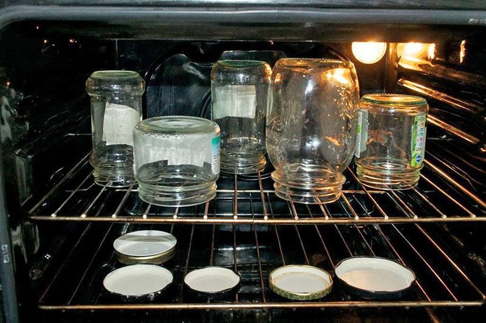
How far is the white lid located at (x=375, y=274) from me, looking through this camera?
About 32.3 inches

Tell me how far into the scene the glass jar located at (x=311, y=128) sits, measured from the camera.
About 32.7 inches

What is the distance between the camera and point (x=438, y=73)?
About 31.2 inches

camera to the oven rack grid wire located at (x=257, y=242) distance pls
About 35.8 inches

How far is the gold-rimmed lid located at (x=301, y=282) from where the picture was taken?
About 31.7 inches

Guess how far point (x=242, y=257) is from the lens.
About 35.2 inches

